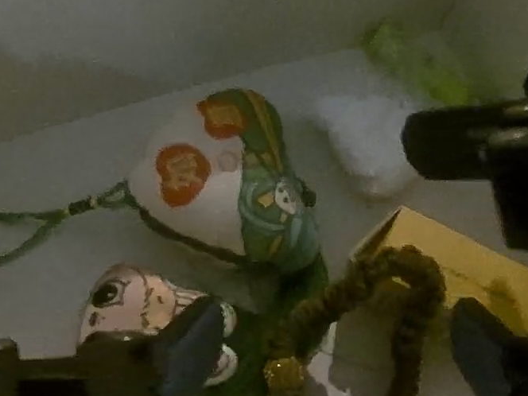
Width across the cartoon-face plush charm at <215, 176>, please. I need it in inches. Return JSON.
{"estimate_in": 2.5}
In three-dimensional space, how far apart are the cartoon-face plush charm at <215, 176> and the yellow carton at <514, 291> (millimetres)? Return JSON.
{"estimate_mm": 114}
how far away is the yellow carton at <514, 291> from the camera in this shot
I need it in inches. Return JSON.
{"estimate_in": 8.2}
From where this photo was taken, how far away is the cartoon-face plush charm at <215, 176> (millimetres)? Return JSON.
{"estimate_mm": 196}
